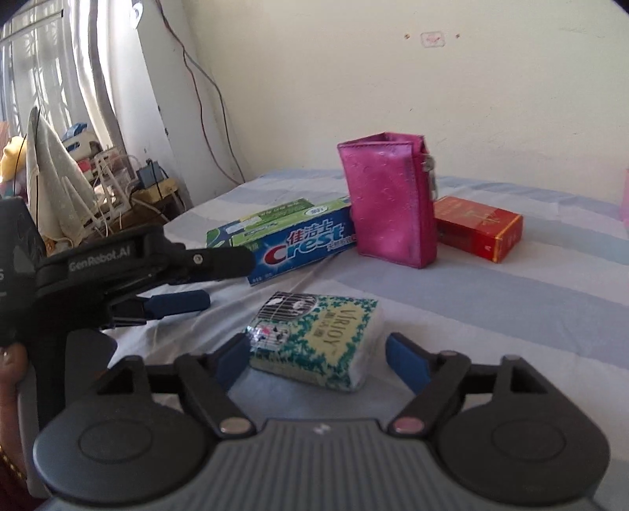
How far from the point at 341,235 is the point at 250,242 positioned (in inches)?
3.19

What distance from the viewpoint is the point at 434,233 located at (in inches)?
8.21

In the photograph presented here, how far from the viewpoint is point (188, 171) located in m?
0.657

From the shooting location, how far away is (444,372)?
8.0 centimetres

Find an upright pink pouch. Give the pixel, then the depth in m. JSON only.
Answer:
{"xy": [389, 201], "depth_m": 0.208}

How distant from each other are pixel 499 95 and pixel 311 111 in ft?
1.120

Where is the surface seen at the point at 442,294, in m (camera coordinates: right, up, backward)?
(0.084, -0.016, -0.191)

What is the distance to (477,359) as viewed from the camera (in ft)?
0.461

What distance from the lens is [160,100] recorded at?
537 millimetres

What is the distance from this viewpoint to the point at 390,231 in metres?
0.222

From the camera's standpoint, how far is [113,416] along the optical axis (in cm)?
4.9

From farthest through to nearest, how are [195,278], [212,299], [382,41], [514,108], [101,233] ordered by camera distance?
[101,233] → [382,41] → [514,108] → [212,299] → [195,278]

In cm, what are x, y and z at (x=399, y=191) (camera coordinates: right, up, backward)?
(5.5, 5.7, -19.7)

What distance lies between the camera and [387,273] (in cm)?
22.7

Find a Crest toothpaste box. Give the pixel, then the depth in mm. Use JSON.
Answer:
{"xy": [299, 240], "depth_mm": 251}

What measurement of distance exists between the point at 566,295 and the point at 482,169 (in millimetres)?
282

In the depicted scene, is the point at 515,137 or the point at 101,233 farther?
the point at 101,233

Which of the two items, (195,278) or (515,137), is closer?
(195,278)

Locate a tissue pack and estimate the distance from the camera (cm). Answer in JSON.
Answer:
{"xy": [319, 346], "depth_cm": 13.9}

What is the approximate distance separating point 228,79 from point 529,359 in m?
0.747

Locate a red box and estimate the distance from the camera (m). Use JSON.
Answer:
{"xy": [480, 232], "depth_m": 0.205}
